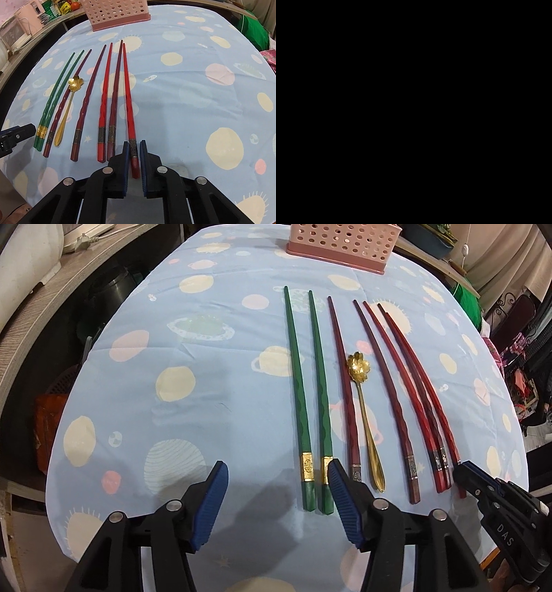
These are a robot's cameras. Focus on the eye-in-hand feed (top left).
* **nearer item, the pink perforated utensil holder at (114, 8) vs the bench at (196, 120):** The bench.
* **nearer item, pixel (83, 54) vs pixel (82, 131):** Pixel (82, 131).
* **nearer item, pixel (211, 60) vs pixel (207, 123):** Pixel (207, 123).
